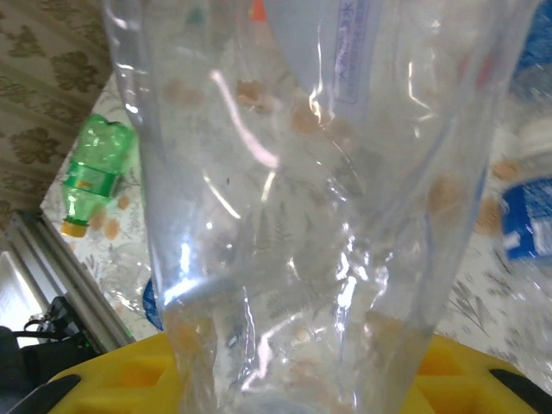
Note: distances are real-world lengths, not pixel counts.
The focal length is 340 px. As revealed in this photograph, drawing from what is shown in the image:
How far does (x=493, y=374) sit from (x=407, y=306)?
22.7 cm

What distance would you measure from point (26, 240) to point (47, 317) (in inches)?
6.26

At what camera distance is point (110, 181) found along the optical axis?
444 mm

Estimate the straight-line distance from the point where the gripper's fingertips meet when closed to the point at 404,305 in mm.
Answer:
211

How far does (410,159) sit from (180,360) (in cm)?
26.2

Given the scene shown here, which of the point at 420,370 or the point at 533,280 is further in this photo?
the point at 533,280

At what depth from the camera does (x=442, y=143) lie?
27.8 cm

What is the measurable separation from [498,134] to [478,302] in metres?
0.130

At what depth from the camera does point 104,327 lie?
1.392 ft

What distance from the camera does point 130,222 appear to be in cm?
43.8

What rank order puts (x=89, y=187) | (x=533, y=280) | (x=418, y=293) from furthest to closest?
1. (x=89, y=187)
2. (x=418, y=293)
3. (x=533, y=280)

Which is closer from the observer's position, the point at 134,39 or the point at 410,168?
the point at 410,168

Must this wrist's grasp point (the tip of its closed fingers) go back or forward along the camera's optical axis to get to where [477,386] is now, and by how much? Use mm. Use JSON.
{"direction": "back", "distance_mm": 36}

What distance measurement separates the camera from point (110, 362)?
0.067 metres

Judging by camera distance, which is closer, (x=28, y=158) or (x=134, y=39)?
(x=134, y=39)

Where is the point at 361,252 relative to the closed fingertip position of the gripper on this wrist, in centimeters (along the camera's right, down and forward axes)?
(7.0, 0.3, 19.6)

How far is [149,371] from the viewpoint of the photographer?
67 mm

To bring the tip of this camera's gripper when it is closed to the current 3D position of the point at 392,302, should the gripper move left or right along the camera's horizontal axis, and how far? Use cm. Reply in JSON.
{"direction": "right", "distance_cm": 9.2}

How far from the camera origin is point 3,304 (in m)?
0.547

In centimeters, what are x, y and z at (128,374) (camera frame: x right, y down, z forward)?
(-2.8, 3.2, 6.3)

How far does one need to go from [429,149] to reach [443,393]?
25.7 cm

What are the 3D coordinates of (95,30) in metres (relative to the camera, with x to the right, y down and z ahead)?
(-0.296, -0.284, 0.537)

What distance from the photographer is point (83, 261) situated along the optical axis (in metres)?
0.468

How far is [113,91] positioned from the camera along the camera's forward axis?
0.513 m

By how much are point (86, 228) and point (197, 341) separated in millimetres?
438

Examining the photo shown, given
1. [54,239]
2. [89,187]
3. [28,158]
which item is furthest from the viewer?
[28,158]

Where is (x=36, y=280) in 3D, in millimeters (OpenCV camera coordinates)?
(-374, 115, 515)
